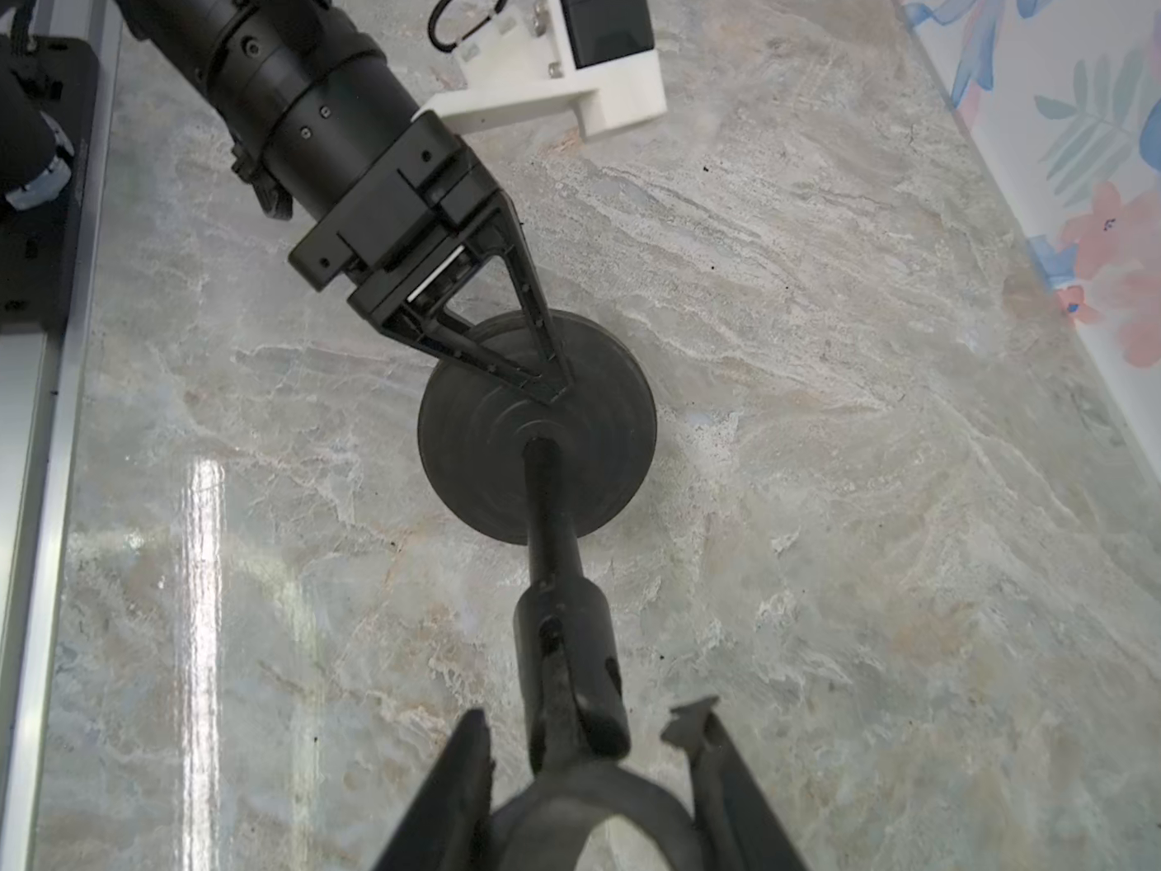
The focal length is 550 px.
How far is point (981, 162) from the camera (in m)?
0.56
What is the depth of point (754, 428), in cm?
37.4
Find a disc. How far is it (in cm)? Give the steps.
Pixel: (479, 420)
Edge pixels: (431, 484), (648, 388)
Apparent size = √((648 - 431)² + (484 - 388)²) = 237 px
Real size ≈ 10.5 cm
Depth = focal length · real size / apparent size = 550 · 10.5 / 237 = 24.4 cm
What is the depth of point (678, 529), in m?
0.34
